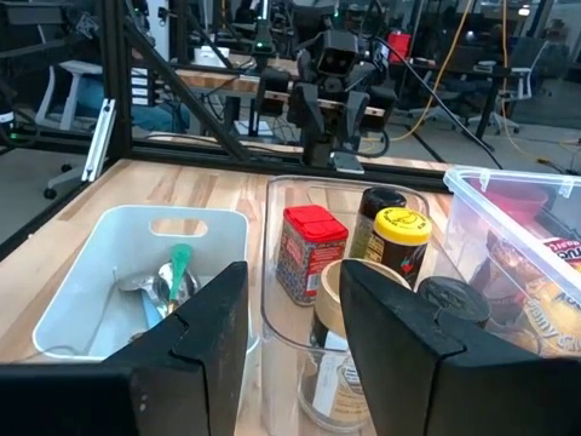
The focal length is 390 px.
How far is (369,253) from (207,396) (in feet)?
1.09

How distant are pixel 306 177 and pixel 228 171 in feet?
0.47

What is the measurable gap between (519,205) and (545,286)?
0.13 meters

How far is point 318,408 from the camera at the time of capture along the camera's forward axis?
0.28 metres

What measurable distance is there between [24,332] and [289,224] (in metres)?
0.26

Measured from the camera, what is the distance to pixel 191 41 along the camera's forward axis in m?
1.82

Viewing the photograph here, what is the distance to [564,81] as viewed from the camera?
431.6 cm

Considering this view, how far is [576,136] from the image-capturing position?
14.314ft

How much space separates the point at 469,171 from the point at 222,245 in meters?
0.25

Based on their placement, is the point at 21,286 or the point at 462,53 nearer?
the point at 21,286

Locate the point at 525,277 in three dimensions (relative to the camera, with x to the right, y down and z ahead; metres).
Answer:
(0.184, 0.047, 0.321)

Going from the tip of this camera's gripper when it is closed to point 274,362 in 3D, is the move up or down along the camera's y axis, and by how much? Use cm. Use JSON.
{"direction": "down", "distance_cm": 7.8}

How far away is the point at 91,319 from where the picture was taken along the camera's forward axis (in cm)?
32.4

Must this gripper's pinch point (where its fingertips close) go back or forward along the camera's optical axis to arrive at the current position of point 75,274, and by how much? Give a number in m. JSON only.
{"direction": "forward", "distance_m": 0.190}

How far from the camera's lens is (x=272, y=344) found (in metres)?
0.25

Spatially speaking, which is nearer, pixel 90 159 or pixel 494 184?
pixel 494 184

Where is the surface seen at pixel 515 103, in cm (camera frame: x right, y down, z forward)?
(246.0, -125.6, 449.2)

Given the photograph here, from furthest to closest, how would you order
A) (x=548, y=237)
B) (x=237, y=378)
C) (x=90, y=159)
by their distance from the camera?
1. (x=90, y=159)
2. (x=548, y=237)
3. (x=237, y=378)

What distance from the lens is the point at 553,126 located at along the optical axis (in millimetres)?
4508

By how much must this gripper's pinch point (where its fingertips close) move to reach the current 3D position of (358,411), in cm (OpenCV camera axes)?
(4.3, 11.3, 16.3)

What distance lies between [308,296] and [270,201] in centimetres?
24.5

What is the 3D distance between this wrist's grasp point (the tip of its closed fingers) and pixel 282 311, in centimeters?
29.9

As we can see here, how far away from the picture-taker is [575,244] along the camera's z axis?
378 mm

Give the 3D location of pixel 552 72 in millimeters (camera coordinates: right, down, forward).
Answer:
(2734, -1525, 4293)

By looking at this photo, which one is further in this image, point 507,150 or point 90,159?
point 507,150

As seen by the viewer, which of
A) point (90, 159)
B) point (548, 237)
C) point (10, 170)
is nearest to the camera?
point (548, 237)

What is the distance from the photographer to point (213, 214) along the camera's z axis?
396 millimetres
